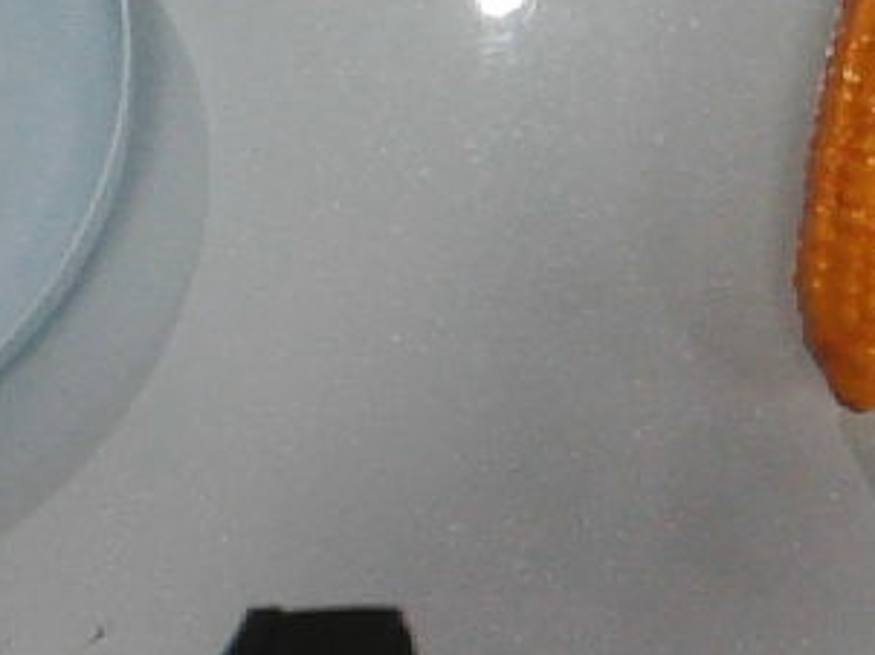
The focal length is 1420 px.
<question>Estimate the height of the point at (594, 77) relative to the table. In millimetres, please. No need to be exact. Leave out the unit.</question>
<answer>0</answer>
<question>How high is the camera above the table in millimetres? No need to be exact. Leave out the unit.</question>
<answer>294</answer>
